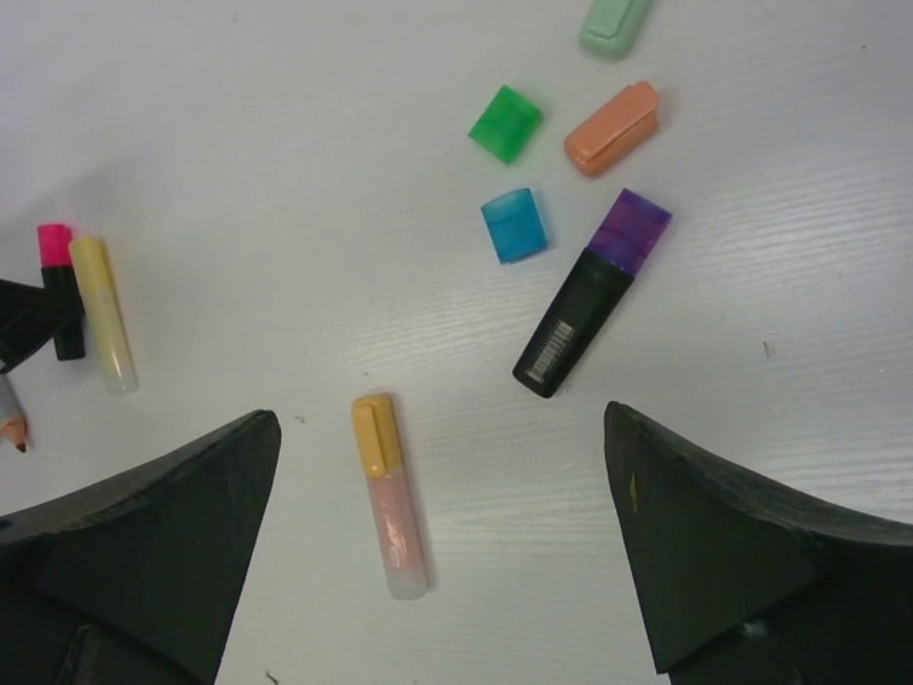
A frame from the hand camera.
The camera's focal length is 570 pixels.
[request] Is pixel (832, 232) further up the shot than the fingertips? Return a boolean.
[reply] True.
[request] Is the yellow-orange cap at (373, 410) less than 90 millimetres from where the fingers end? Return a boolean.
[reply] False
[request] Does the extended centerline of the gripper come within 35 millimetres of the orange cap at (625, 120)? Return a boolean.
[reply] False
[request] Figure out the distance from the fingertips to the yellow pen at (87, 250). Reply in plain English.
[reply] 376 millimetres.
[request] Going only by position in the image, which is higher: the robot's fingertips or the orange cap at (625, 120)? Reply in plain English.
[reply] In the image, the orange cap at (625, 120) appears higher than the robot's fingertips.
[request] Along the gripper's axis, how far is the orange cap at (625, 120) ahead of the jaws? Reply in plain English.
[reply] That'd be 155 millimetres.
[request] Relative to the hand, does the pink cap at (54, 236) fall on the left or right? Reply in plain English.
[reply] From what I can see, left.
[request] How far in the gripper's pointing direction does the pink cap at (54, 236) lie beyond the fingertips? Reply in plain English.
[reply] 251 millimetres from the fingertips.
